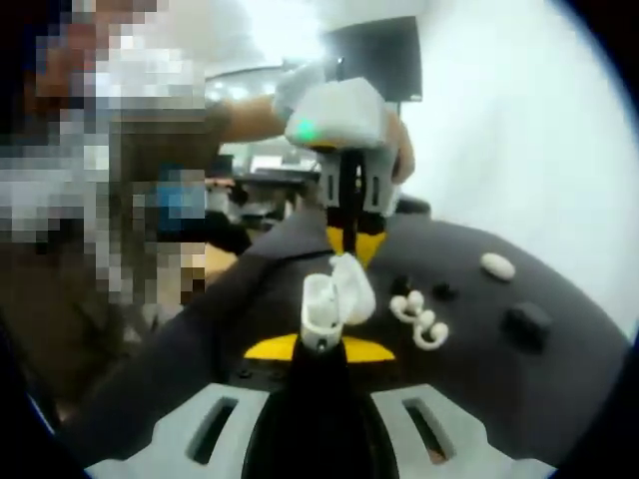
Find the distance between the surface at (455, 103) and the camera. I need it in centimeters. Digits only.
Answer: 75.9
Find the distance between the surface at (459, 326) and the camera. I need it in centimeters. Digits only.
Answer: 13.6
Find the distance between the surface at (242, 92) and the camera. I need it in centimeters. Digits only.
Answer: 211.4
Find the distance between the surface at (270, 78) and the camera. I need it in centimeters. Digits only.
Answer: 204.3
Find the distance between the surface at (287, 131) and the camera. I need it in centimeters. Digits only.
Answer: 14.7
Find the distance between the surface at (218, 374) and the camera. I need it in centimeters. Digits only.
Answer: 8.5
